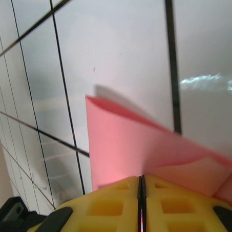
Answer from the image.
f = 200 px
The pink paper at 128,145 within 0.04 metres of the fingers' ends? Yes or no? yes
